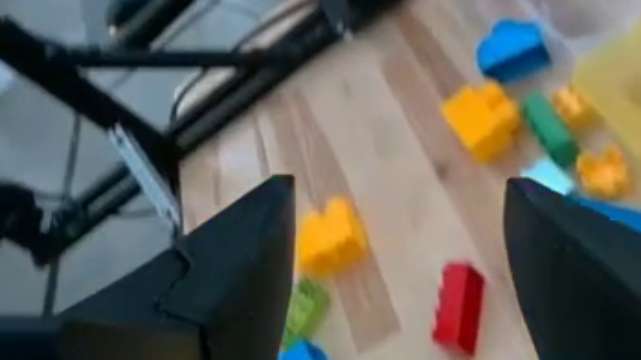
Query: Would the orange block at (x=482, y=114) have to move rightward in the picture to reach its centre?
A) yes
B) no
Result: B)
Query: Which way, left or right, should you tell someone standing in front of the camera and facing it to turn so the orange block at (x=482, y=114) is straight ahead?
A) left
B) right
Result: A)
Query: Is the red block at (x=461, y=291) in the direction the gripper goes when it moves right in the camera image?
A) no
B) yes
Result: B)
